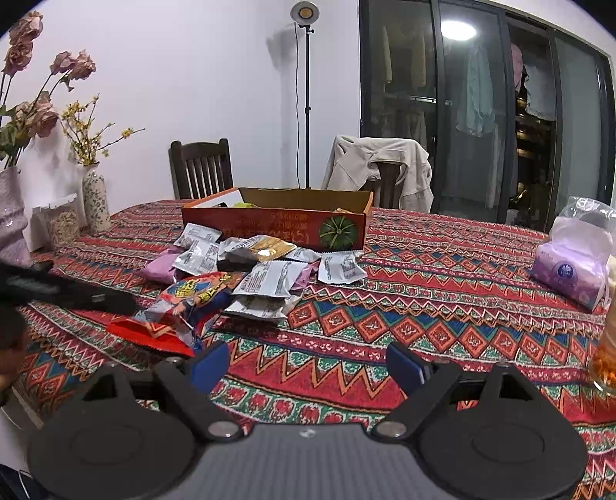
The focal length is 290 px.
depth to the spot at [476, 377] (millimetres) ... 82
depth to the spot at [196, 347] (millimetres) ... 209
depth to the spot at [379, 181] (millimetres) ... 1315
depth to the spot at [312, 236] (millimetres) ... 426
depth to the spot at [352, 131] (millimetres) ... 1807
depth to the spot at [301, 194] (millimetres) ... 622
